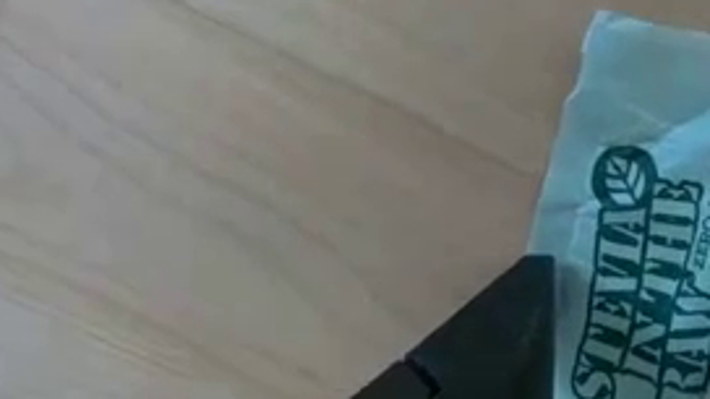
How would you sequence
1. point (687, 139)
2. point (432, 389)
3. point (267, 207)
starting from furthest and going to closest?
point (267, 207)
point (687, 139)
point (432, 389)

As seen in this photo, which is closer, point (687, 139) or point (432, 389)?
point (432, 389)

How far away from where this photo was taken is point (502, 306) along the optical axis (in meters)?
0.089

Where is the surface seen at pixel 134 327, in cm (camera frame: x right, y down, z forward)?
(-2.9, 1.7, 12.4)

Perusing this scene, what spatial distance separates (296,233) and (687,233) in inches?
1.97

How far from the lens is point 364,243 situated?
113 millimetres

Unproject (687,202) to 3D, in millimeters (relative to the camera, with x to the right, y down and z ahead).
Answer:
(39, 0, 94)

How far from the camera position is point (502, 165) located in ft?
0.344

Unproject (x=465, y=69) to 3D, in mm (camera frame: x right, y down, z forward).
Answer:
(14, -16, 103)

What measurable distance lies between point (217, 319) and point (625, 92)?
2.46 inches

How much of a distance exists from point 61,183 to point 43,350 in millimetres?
25

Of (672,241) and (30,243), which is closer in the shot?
(672,241)

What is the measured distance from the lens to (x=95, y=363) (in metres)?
0.128

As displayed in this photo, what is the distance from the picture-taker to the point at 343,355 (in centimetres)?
11.8

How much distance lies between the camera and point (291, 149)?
111 millimetres

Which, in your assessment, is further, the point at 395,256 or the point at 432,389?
the point at 395,256

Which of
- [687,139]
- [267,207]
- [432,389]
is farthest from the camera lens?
[267,207]

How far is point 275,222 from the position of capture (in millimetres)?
115

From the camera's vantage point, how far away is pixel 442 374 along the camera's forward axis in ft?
0.242

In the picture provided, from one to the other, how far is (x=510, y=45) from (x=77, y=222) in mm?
62

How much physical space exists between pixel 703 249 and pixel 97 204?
78 mm

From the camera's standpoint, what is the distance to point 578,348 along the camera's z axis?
104 millimetres

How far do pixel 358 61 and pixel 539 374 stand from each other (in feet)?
0.145
